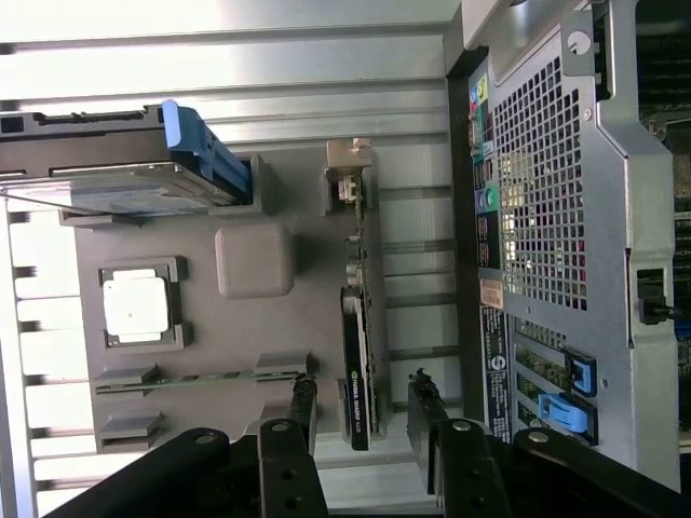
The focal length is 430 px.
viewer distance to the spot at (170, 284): 0.293 m.
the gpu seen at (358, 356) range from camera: 0.234 m.
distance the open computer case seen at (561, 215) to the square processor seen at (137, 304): 0.261 m.
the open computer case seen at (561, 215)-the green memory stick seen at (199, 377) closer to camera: The open computer case.
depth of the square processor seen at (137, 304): 0.286 m.
